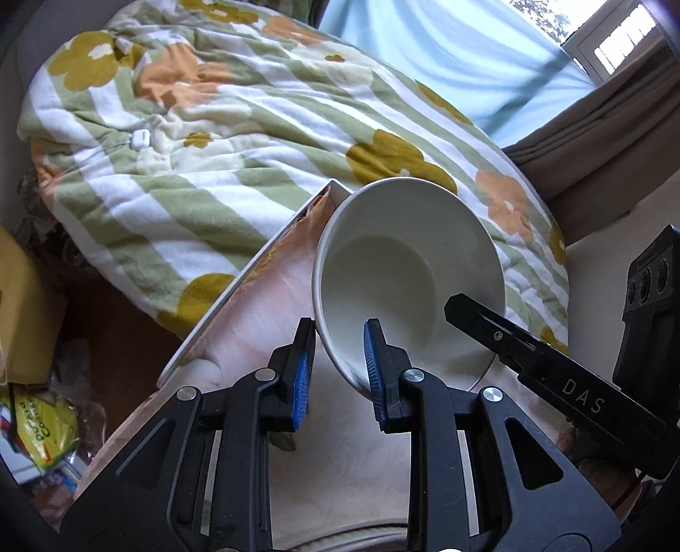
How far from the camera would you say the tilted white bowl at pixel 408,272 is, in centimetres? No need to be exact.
16 centimetres.
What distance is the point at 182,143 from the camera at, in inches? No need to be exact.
16 inches.
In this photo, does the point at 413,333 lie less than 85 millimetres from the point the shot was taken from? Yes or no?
No.
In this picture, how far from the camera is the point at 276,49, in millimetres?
535 millimetres.
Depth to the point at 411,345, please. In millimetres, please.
154 millimetres.
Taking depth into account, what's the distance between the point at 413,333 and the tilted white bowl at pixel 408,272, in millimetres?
39 millimetres.
